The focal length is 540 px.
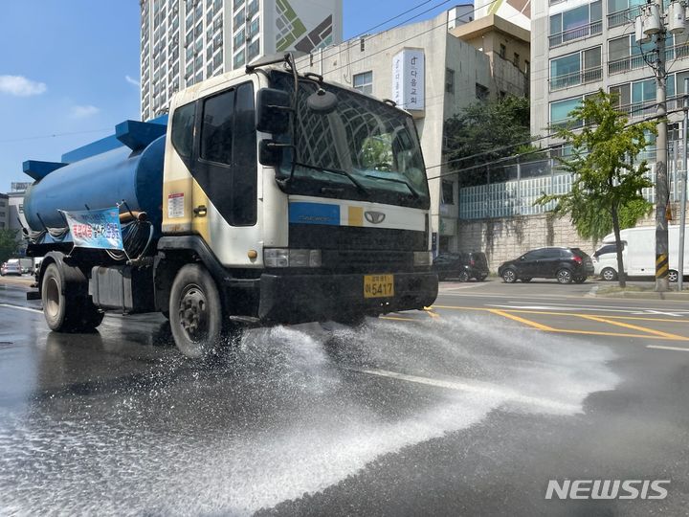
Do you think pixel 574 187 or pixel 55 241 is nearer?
pixel 55 241

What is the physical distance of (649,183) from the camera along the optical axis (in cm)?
1795

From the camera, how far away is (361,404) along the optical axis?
3857 mm

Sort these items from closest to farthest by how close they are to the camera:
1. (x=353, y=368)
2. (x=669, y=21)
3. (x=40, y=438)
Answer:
(x=40, y=438), (x=353, y=368), (x=669, y=21)

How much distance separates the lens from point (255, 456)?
2982 mm

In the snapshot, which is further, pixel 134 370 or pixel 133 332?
pixel 133 332

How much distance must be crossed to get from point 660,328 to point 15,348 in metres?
8.43

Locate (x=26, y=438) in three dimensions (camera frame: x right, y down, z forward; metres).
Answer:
(-1.97, 1.12, 3.36)

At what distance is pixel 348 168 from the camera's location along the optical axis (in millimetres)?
5180

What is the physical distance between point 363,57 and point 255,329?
104ft

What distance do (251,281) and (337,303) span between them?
795 mm

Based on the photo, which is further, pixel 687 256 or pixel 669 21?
pixel 687 256

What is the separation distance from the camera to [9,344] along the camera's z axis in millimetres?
6855

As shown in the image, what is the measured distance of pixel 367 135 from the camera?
5543mm

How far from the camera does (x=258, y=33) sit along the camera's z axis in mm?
62469

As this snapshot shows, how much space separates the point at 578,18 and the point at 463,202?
1288cm

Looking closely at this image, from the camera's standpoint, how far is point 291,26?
214ft

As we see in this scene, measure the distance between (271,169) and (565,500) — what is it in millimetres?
3270

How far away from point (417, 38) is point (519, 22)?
2047 centimetres

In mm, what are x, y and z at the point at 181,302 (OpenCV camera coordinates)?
(-1665, 444, 5523)

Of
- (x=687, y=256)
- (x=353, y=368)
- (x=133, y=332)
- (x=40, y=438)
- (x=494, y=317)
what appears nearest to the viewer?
(x=40, y=438)

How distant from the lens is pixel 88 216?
688cm

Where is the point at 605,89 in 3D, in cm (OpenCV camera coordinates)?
(1513, -980, 3141)
